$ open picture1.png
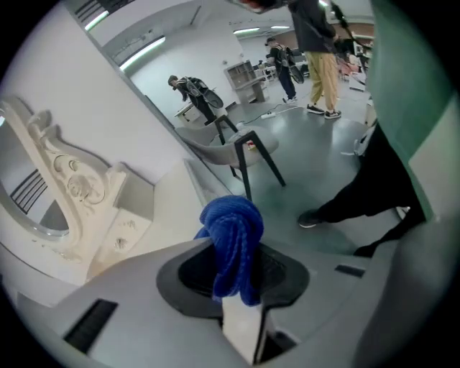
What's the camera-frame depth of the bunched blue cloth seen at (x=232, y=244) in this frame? approximately 8.5 cm
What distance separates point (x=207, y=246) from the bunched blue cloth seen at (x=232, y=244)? approximately 2.2 cm
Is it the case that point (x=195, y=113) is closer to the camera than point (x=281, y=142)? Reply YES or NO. NO
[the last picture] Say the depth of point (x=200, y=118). approximately 222.6 cm
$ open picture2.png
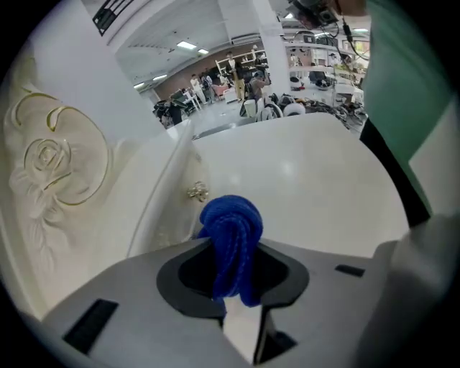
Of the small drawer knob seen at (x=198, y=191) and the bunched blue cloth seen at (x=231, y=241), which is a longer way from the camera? the small drawer knob
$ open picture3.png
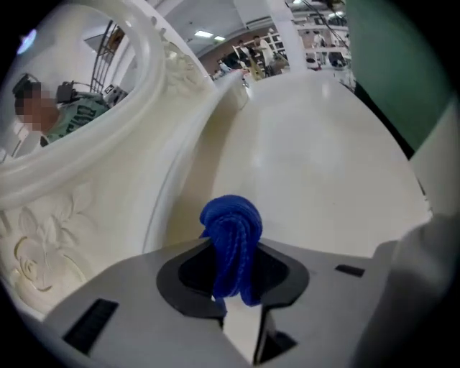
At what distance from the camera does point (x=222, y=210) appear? approximately 9.3 cm
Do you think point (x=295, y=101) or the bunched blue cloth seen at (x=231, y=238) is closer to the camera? the bunched blue cloth seen at (x=231, y=238)
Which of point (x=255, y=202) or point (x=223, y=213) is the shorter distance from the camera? point (x=223, y=213)
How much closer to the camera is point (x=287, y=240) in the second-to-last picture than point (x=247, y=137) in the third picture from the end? 38.5 cm
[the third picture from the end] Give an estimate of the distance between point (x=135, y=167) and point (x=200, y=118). approximately 249.2 cm
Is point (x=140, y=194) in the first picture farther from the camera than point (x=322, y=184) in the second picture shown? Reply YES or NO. YES
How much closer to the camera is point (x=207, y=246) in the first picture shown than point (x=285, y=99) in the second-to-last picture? 108.6 cm
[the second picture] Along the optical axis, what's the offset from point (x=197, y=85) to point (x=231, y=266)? approximately -310.2 cm
